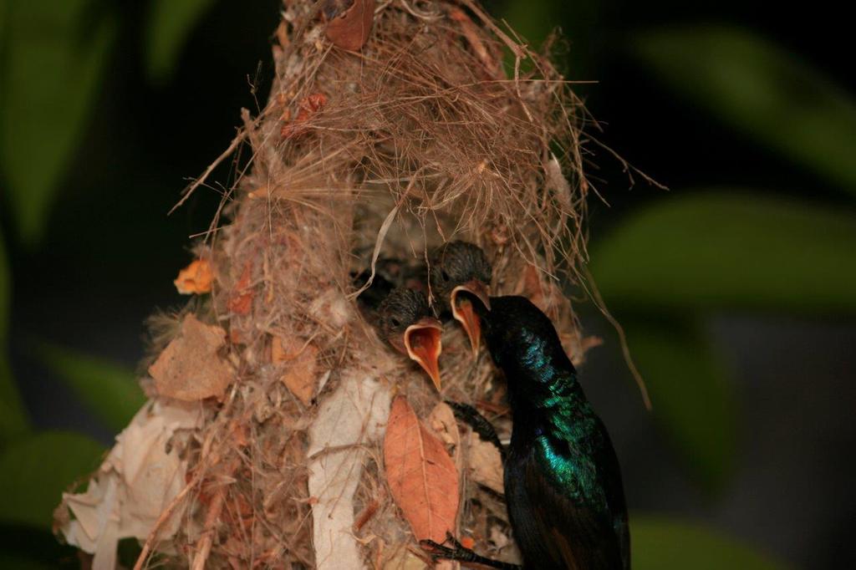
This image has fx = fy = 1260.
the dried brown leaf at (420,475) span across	0.013 m.
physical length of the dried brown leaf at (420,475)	0.028 m.
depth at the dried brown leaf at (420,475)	0.238 m.
